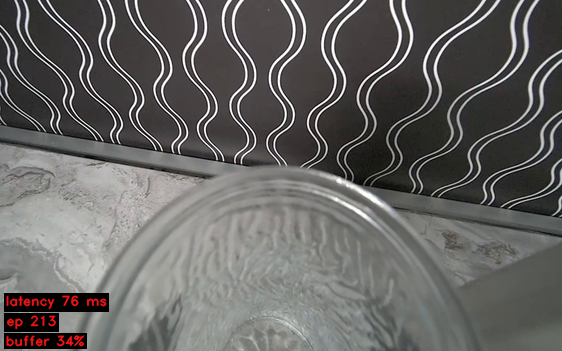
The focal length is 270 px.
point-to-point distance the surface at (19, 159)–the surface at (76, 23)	6.7 inches.
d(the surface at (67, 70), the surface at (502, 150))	17.9 inches.
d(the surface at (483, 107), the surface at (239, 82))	8.8 inches.
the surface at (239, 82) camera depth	10.1 inches.
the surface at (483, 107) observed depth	9.2 inches.
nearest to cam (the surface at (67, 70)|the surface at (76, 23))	The surface at (76, 23).
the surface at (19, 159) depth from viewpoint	11.8 inches.
